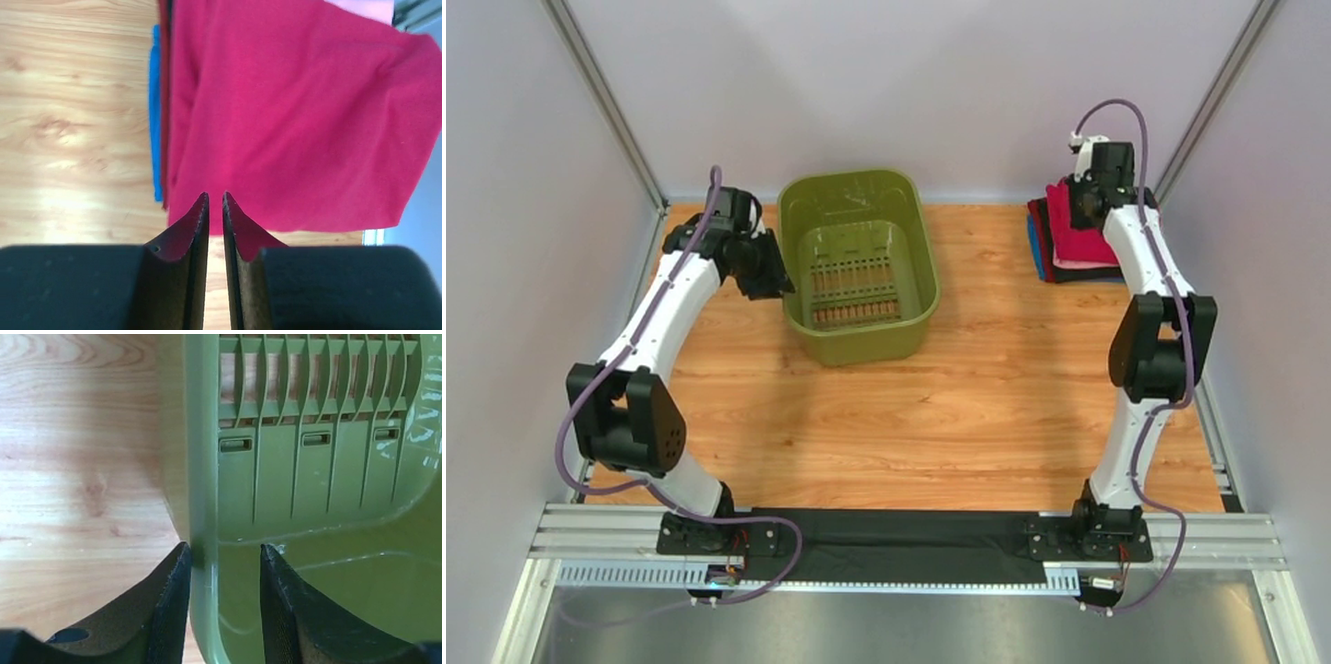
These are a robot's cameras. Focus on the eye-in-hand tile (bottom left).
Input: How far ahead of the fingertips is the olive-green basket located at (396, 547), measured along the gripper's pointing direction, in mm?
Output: 102 mm.
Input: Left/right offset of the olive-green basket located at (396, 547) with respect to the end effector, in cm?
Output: Right 13.0 cm.
